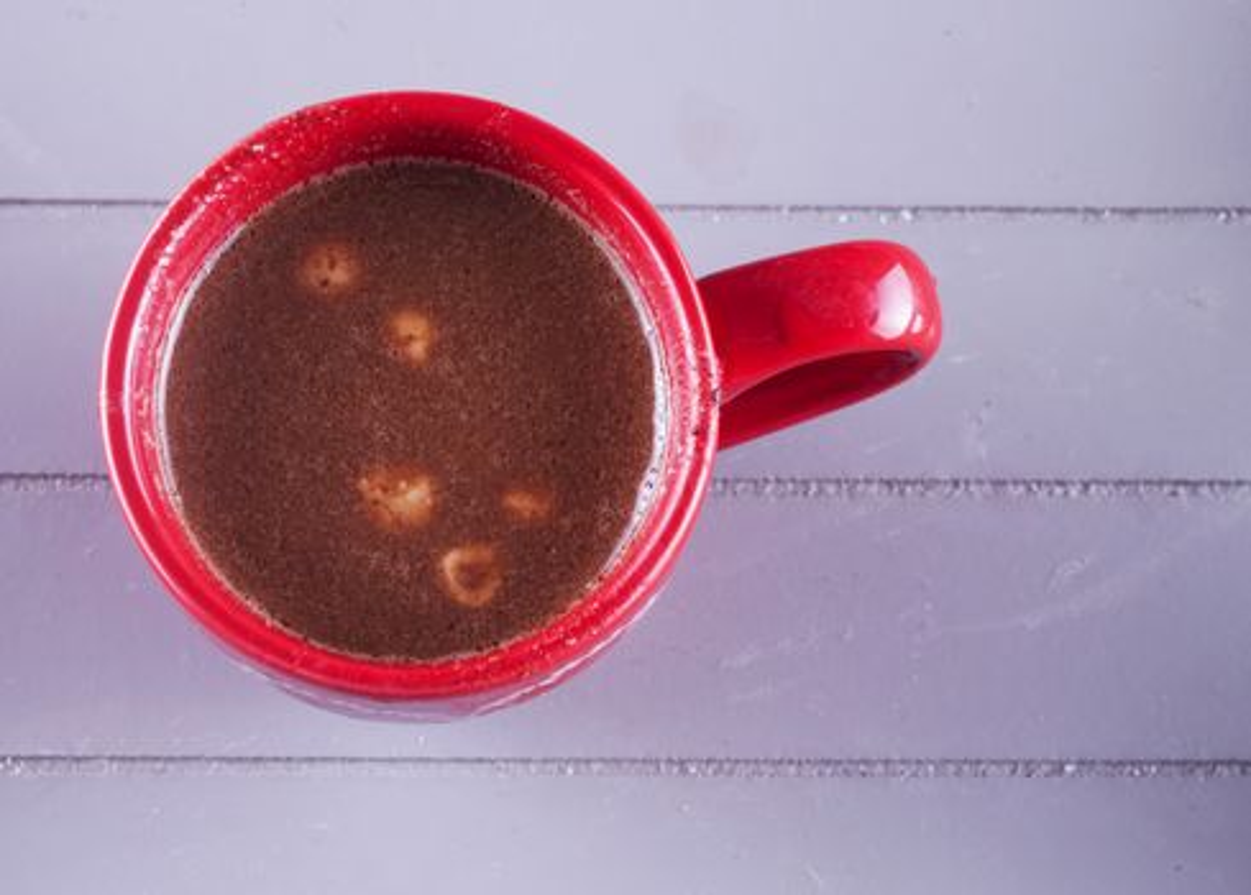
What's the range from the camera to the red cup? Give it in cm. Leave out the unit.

36.5

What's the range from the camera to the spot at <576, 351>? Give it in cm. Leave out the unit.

38.1

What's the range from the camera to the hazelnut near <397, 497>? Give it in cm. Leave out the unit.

37.2

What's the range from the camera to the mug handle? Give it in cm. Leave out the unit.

36.2

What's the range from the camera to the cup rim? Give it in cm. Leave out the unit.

35.7

